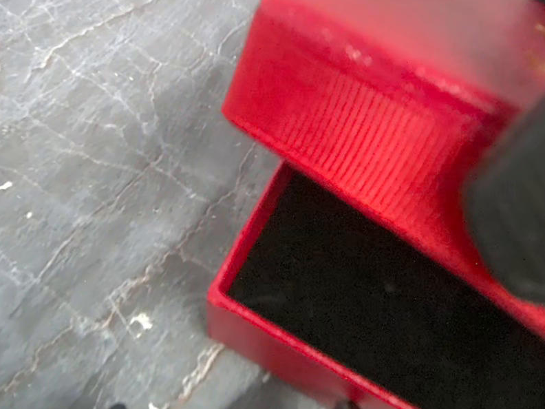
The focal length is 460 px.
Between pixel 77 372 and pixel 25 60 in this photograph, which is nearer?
pixel 77 372

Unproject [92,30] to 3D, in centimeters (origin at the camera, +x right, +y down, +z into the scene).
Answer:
(-6.4, -5.8, 15.4)

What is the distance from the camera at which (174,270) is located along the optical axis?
12.7 cm

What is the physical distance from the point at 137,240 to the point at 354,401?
67 millimetres

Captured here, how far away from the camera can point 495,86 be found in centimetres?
5.8

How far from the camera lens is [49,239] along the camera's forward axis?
125mm

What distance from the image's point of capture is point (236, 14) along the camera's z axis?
166 millimetres

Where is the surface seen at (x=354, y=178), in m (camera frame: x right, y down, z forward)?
(0.011, -0.004, 0.064)

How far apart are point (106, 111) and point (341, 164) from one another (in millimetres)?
103

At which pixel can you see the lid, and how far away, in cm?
(383, 40), 5.9 cm

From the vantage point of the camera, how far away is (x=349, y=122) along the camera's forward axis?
6.1 cm

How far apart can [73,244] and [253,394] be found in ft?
0.199

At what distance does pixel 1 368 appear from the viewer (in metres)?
0.112

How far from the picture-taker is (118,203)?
0.433ft

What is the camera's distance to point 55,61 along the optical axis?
0.147 m

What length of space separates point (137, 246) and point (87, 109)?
47mm

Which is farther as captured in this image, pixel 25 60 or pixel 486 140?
pixel 25 60

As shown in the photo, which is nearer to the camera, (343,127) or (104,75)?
(343,127)
